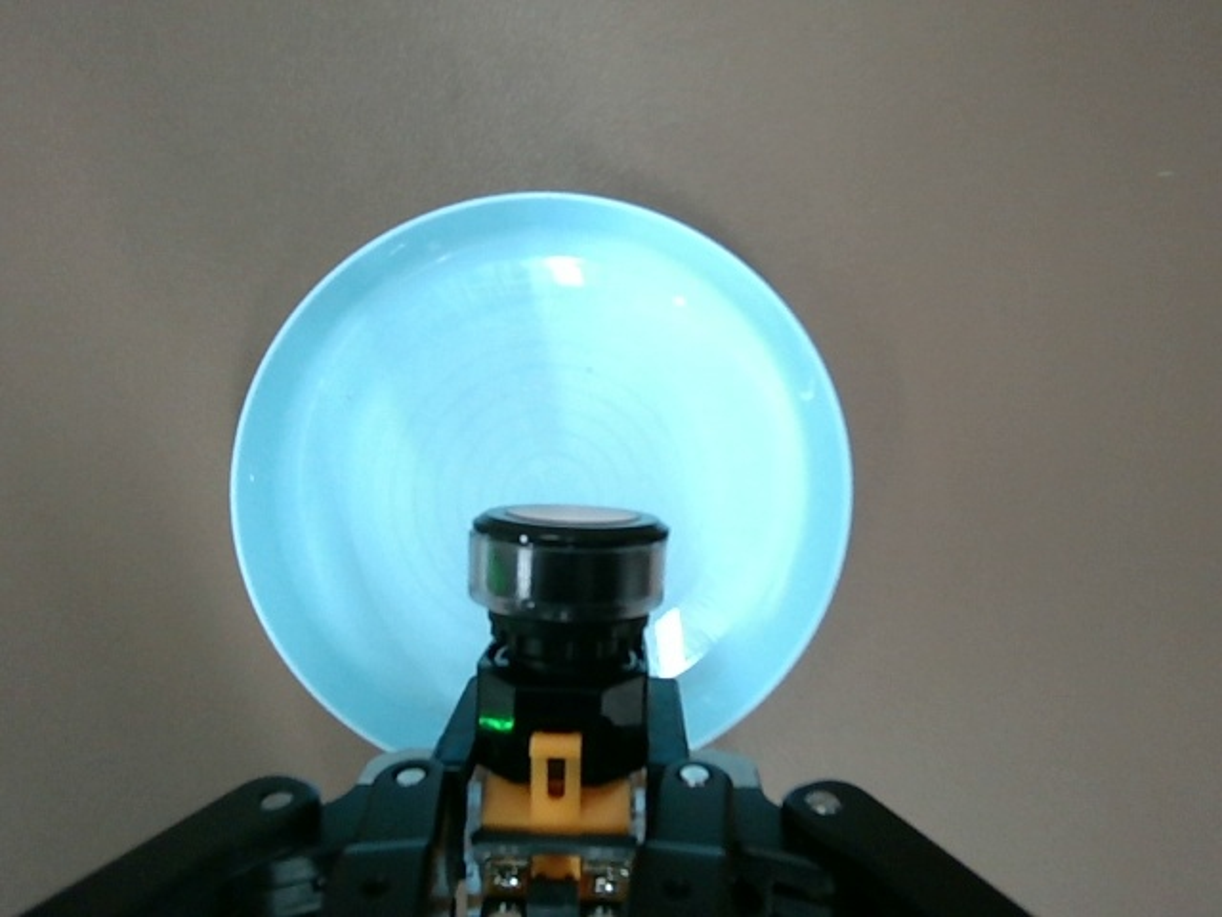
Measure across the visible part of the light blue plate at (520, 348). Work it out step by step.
Actual size ≈ 18.4 cm
Edges: (233, 473), (848, 466)
Apparent size = √((848 - 233)² + (473 - 466)²) = 615 px
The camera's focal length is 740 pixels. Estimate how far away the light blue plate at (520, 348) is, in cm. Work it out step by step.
Depth = focal length · actual size / apparent size = 740 · 18.4 / 615 = 22.1 cm
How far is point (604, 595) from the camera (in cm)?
12.2
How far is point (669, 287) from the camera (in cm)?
22.6
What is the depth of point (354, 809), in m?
0.12
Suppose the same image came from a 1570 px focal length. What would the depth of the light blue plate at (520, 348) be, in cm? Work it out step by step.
Depth = focal length · actual size / apparent size = 1570 · 18.4 / 615 = 47.0 cm
